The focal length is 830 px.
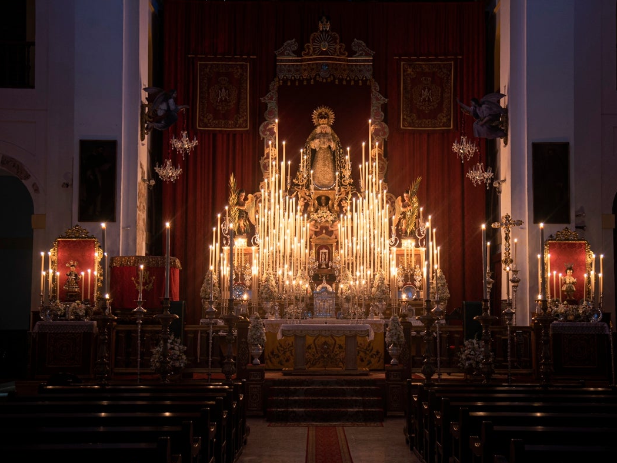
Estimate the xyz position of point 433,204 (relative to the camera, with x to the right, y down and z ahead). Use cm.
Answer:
(265, -57, 1745)

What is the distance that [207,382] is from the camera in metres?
8.85

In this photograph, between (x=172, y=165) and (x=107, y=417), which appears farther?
(x=172, y=165)

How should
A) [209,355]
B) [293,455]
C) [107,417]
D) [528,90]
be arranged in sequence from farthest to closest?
[528,90] → [209,355] → [293,455] → [107,417]

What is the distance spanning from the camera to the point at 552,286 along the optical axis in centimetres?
1396

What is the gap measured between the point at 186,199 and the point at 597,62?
855 centimetres

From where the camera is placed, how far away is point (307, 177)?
17.0 meters

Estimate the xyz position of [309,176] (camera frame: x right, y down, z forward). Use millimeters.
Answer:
(12, -1127, 17018)

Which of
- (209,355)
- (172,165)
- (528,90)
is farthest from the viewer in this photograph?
(172,165)

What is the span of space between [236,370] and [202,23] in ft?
31.1

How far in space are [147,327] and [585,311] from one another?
6.68 m

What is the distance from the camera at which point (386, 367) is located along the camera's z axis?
36.2ft

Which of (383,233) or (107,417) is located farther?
(383,233)

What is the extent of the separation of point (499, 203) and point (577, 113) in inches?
95.0

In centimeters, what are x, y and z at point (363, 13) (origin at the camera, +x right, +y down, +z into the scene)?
(118, -467, 1769)

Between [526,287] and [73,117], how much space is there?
28.3ft

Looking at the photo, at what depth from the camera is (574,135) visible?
14.8 metres

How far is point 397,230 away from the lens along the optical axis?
16.8 m

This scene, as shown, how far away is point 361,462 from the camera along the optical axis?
26.0ft

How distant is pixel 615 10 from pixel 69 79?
33.2ft

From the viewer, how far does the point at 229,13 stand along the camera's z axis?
17.7m

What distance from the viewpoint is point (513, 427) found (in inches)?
191

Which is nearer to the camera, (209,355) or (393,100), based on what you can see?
(209,355)
